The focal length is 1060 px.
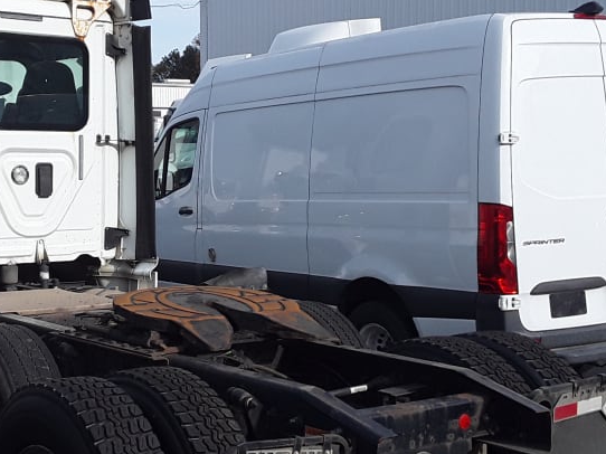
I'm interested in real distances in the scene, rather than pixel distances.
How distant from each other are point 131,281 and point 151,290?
5.76ft

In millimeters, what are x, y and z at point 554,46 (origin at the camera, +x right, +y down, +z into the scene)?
(1582, -1150, 7017)

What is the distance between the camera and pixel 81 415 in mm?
3413

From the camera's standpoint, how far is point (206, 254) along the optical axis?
9604mm

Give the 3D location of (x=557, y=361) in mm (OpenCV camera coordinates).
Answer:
(1072, 574, 4684)

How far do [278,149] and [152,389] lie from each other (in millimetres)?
5161

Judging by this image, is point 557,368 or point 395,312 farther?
point 395,312

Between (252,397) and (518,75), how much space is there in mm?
3775

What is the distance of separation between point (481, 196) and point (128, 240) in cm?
226

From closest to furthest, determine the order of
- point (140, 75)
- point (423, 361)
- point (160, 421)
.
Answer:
point (160, 421) < point (423, 361) < point (140, 75)

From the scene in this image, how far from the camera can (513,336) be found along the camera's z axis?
194 inches

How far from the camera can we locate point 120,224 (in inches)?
270

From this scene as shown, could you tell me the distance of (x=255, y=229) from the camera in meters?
8.96

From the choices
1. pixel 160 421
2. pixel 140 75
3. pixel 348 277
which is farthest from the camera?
pixel 348 277

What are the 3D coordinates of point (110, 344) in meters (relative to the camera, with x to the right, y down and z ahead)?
(-0.84, 0.52, 4.57)

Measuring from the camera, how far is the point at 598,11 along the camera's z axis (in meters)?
7.32

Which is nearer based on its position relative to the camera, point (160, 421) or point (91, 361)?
point (160, 421)

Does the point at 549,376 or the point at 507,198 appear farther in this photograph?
the point at 507,198

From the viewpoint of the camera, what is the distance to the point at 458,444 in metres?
3.82

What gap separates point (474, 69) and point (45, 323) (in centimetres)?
334

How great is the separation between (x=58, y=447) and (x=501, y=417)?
163 cm

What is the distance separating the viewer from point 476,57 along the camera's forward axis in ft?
22.8

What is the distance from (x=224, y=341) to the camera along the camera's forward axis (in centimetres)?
444
